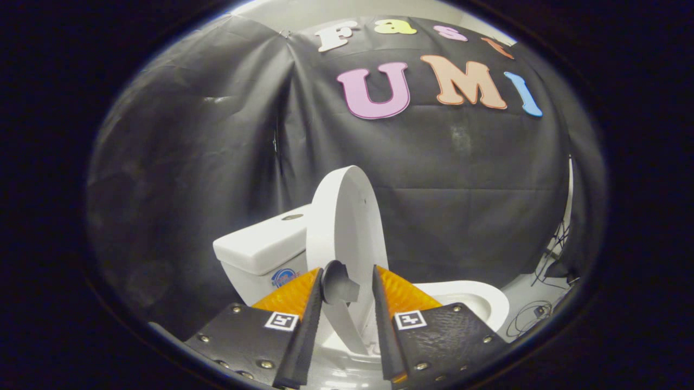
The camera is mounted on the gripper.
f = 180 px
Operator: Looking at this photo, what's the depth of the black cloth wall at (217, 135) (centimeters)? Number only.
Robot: 44.6
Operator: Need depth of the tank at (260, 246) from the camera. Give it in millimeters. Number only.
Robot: 189
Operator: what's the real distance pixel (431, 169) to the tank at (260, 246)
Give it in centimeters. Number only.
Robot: 67.1
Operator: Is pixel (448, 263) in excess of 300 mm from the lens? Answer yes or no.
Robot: Yes.
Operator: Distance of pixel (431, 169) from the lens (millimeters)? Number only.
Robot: 659
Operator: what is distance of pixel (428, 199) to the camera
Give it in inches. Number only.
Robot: 27.0
